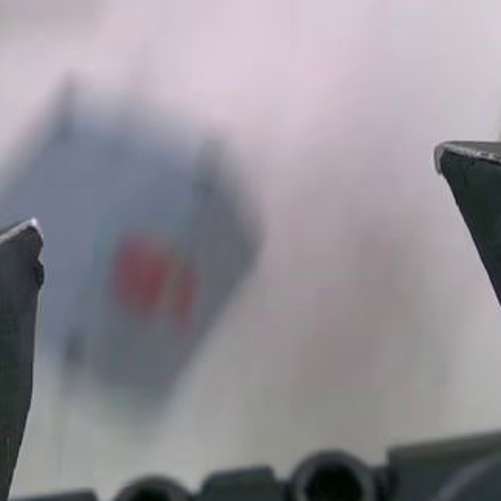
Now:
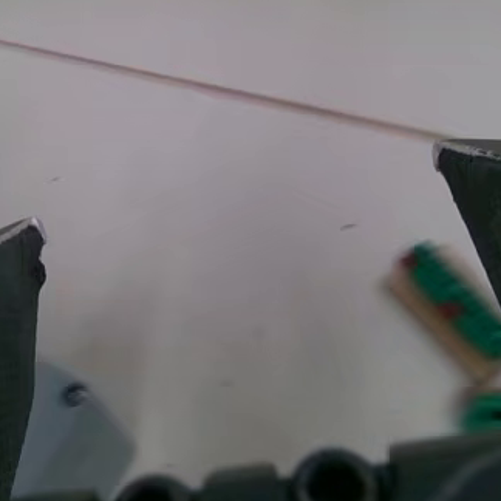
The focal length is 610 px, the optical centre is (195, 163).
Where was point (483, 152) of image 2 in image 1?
on the gripper
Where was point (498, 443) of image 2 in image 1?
on the gripper
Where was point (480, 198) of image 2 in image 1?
on the gripper
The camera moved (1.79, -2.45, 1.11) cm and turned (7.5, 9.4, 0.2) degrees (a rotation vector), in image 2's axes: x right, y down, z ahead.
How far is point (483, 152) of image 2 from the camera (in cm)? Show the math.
In image 1: it moves with the camera, so can't triangulate
Estimated depth ≈ 8.5 cm
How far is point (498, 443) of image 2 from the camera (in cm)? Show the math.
In image 1: it moves with the camera, so can't triangulate
Estimated depth ≈ 4.9 cm
